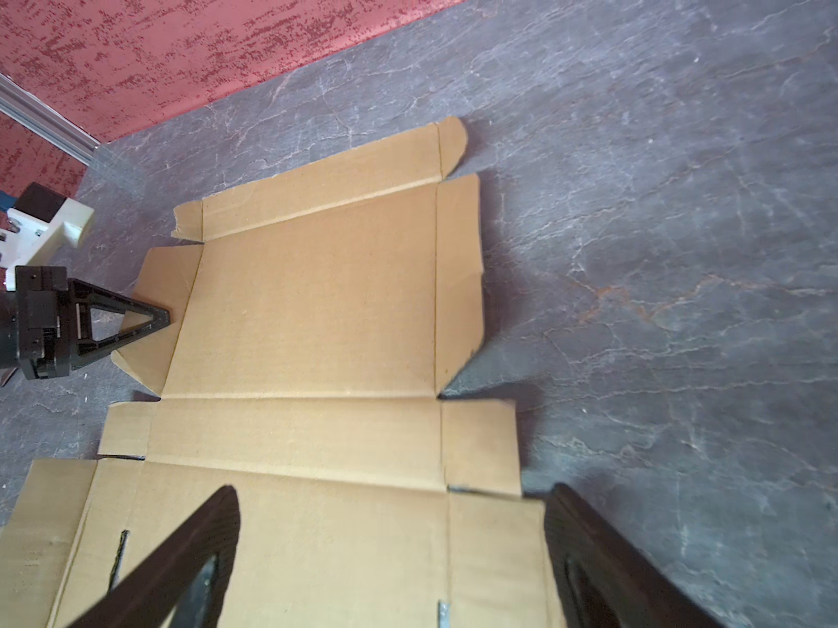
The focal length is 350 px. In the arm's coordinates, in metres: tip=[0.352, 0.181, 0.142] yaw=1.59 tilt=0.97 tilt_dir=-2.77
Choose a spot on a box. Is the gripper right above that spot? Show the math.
Box: at (321, 302)
Where the gripper would land: (484, 489)
Gap right in the picture ≈ -0.118 m
Gap up in the picture ≈ 0.130 m
Picture right, in the arm's axes = (cos(yaw), sin(yaw)) = (cos(1.59), sin(1.59)) = (-0.019, 1.000)
Picture up, in the arm's axes = (-sin(yaw), cos(yaw)) = (-1.000, -0.019)
Move = gap right × picture right + gap up × picture up = -0.118 × (-0.019, 1.000) + 0.130 × (-1.000, -0.019) = (-0.128, -0.120) m
New position = tip + move = (0.352, 0.181) + (-0.128, -0.120) = (0.224, 0.061) m
Length of the move = √((-0.128)² + (-0.120)²) = 0.175 m
Lined up (within 0.02 m)? 0.175 ≥ 0.02, so no
